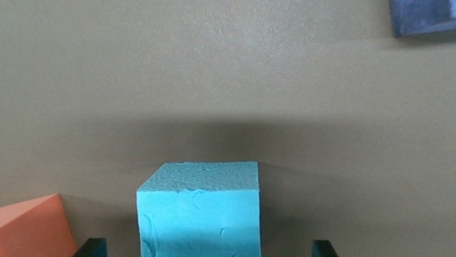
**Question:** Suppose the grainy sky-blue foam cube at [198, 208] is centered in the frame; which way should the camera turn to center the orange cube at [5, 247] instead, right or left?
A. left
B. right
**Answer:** A

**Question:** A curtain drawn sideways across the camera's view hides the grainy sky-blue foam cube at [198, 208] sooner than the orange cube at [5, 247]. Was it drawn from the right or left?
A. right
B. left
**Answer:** A

